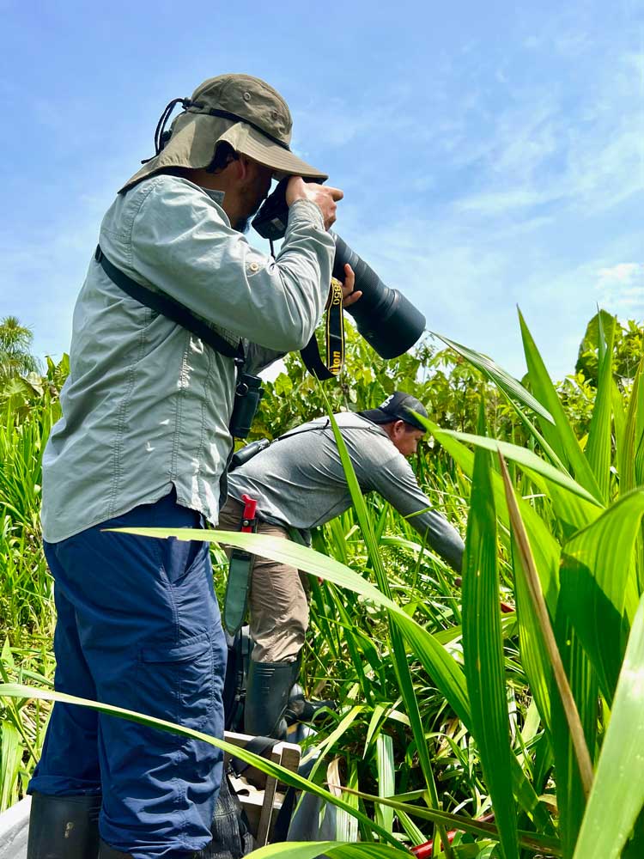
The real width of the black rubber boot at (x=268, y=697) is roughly 0.12 metres.
